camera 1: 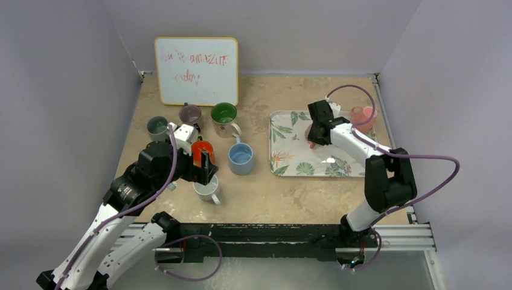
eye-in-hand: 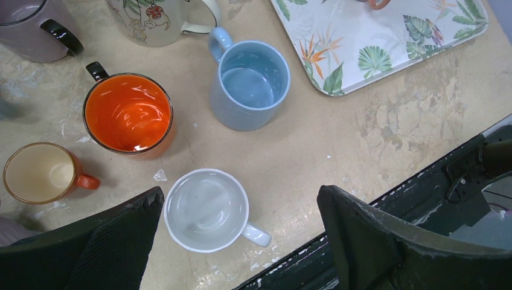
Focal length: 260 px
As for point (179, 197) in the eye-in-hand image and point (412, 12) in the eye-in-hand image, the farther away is point (412, 12) in the eye-in-hand image.
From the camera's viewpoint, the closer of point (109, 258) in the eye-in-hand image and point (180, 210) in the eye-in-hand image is point (109, 258) in the eye-in-hand image.
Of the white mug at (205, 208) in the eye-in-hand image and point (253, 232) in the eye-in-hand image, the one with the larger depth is the white mug at (205, 208) in the eye-in-hand image.
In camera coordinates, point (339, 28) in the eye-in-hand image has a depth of 45.2 centimetres.
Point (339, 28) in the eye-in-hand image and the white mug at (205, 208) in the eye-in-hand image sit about 37.4 centimetres from each other.
